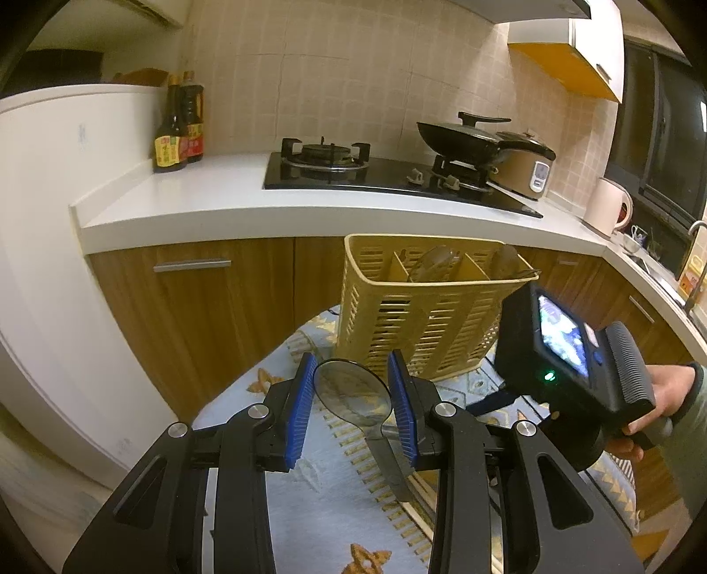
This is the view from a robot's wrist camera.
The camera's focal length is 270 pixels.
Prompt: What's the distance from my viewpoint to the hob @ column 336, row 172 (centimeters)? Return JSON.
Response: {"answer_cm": 55}

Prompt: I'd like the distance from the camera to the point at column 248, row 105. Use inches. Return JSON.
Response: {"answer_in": 27}

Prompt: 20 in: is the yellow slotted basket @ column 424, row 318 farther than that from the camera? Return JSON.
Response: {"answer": false}

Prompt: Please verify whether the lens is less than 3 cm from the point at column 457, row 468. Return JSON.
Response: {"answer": false}

